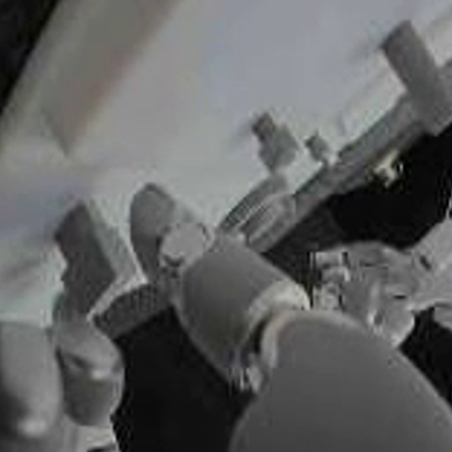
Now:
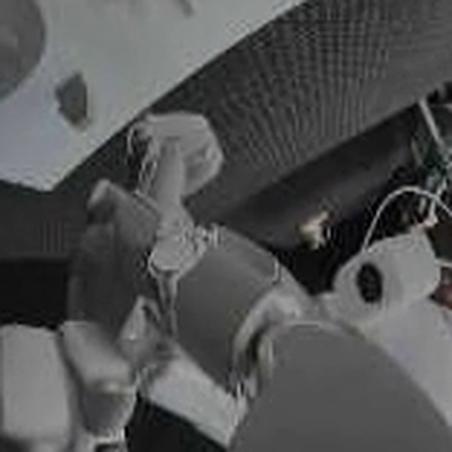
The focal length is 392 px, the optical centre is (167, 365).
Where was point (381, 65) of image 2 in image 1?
[447, 81]
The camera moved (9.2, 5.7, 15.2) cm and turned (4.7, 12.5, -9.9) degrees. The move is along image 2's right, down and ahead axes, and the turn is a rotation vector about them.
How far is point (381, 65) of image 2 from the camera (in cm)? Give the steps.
In image 1: (447, 81)
Lens distortion: too large to triangulate
Estimated depth ≈ 35.5 cm
